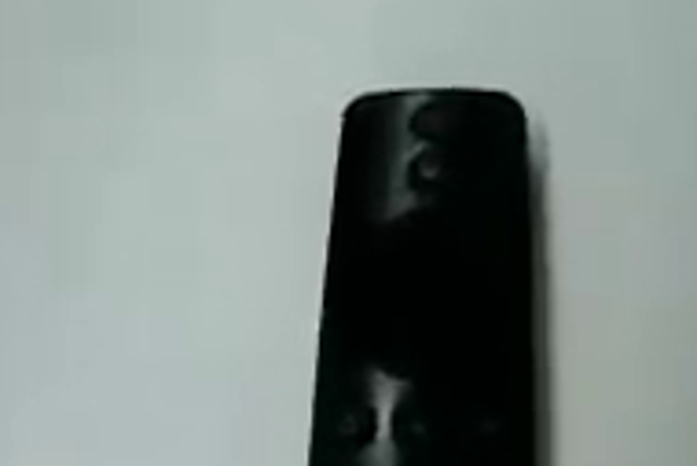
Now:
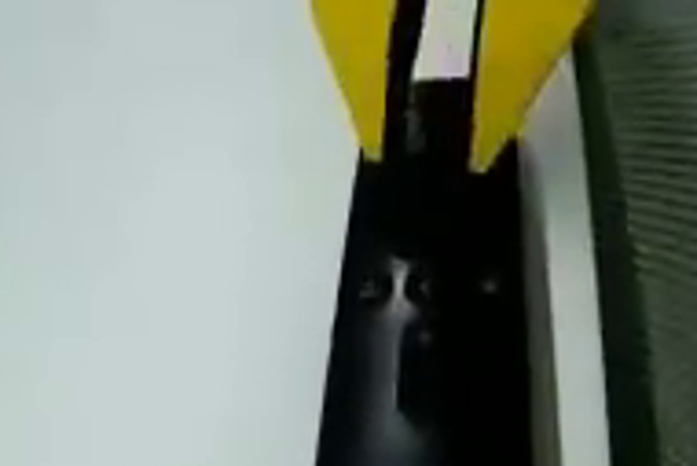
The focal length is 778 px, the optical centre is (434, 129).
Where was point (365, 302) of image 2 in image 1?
moved
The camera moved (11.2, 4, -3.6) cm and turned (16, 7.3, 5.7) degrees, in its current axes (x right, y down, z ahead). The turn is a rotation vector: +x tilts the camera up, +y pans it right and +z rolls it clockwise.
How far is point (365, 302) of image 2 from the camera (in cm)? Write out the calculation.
Same point in image 1: it moved, so can't triangulate
Depth: about 14.1 cm
